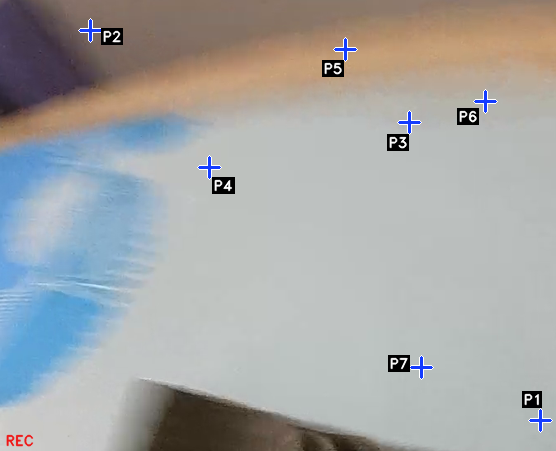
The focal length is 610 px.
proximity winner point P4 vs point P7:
point P7
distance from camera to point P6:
424 mm
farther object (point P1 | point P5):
point P5
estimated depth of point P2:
1227 mm
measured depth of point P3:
448 mm
